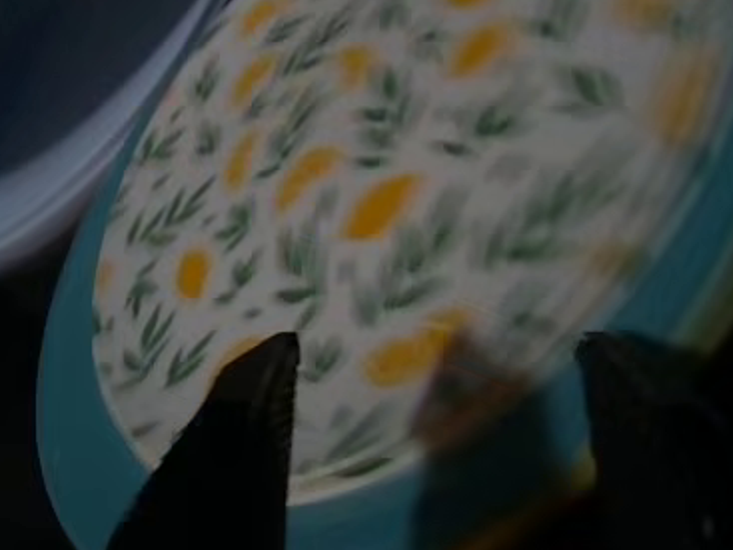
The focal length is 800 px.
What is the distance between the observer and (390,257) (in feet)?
0.554

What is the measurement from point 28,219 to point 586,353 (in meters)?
0.289

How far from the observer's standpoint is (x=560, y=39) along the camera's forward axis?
0.542 feet

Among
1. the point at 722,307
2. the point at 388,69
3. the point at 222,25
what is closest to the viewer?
the point at 722,307

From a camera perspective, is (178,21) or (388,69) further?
(178,21)

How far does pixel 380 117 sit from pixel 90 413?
0.354 feet

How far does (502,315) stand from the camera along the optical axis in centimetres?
13.9

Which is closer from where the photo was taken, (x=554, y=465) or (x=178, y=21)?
(x=554, y=465)

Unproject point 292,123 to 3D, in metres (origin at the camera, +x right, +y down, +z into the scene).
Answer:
(-0.021, -0.042, 0.221)

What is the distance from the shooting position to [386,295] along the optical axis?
0.541 ft

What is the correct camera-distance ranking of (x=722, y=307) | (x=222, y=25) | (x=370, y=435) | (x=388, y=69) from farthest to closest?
(x=222, y=25) → (x=388, y=69) → (x=370, y=435) → (x=722, y=307)

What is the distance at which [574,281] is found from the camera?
0.131m

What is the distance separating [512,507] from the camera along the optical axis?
119mm

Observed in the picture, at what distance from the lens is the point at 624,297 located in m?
0.122

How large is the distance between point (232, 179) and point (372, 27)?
5.8 centimetres

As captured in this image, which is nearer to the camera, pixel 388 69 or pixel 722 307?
pixel 722 307

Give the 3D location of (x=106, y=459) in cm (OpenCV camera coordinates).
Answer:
(-6.3, 4.5, 19.4)

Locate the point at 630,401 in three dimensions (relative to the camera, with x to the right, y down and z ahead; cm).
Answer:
(3.0, 1.4, 8.8)

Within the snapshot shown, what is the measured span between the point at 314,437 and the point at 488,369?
0.041m

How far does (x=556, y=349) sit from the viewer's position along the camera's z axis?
0.414 ft

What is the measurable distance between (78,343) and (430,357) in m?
0.129

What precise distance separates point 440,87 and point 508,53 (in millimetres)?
18

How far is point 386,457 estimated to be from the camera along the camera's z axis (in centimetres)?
13.9
